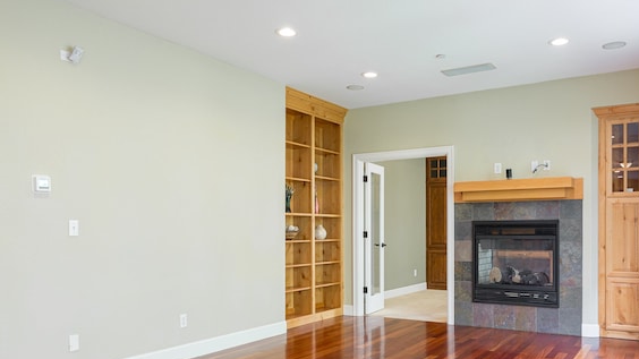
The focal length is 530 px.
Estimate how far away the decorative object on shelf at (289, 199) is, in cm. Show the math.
Endpoints: (289, 183), (289, 212)
Actual size ≈ 36.2 cm
Size in pixels = 212 − 183 = 29 px
Distance = focal length × actual size / size in pixels = 530 × 36.2 / 29 = 661.6 cm
